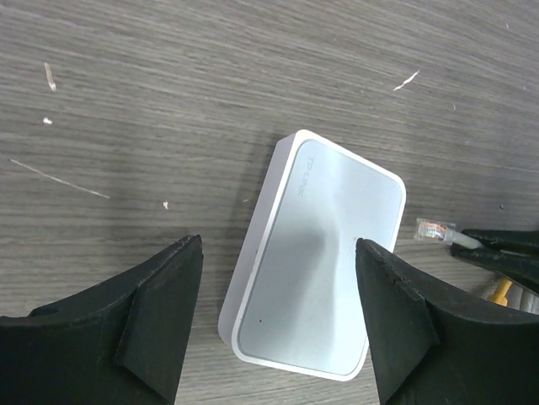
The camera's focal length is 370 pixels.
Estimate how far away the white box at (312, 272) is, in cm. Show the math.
Real span ≈ 10.2 cm
Endpoints: (281, 369), (352, 153)
Span in pixels = √((352 - 281)² + (369 - 153)²) = 227 px
Depth = focal length · real span / span in pixels = 370 · 10.2 / 227 = 16.6 cm
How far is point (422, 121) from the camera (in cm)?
22.5
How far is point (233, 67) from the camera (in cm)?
17.5
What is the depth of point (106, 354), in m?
0.070
